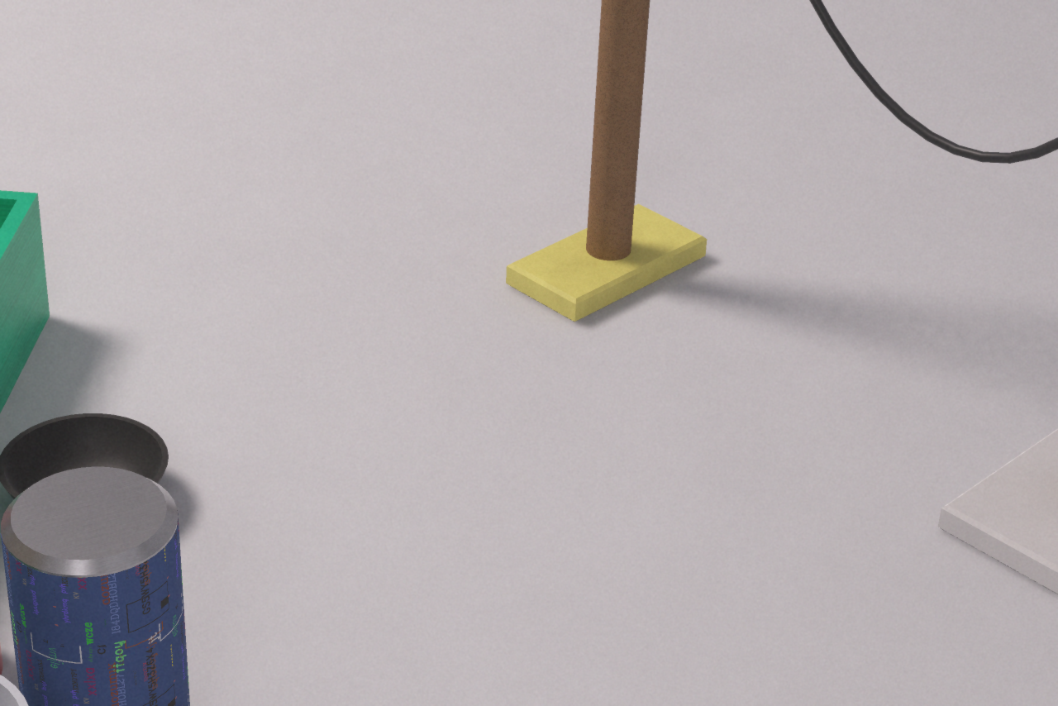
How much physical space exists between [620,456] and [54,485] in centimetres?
33.1

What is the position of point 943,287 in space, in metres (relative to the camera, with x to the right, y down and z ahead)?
(0.235, -0.037, 1.207)

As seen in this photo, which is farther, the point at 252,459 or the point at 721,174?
the point at 721,174

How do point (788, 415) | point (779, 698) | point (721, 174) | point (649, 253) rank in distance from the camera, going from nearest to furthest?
point (779, 698) < point (788, 415) < point (649, 253) < point (721, 174)

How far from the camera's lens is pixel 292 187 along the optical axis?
1.27m

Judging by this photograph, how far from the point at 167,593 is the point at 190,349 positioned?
0.33 m

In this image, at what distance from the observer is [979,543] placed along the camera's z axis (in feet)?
3.28

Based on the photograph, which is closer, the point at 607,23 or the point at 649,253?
the point at 607,23

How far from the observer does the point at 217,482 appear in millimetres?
1026

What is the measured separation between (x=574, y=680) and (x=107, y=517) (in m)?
0.23

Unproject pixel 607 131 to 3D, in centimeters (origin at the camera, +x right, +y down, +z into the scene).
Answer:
(4.2, -11.9, 114.6)

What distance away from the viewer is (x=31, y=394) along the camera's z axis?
108.2 cm

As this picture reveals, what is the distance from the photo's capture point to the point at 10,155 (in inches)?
51.00

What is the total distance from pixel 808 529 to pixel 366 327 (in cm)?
27.6

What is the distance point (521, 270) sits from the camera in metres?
1.18

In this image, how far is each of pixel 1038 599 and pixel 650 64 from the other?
57.6cm

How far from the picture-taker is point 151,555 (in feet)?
2.59

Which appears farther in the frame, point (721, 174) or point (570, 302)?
point (721, 174)

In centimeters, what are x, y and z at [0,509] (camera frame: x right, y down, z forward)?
(-24.8, 7.4, 100.1)

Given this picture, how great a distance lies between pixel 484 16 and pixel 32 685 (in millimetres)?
783

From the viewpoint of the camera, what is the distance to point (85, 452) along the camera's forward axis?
102.7 centimetres

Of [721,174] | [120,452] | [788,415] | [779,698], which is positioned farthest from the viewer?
[721,174]

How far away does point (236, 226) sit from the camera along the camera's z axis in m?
1.23
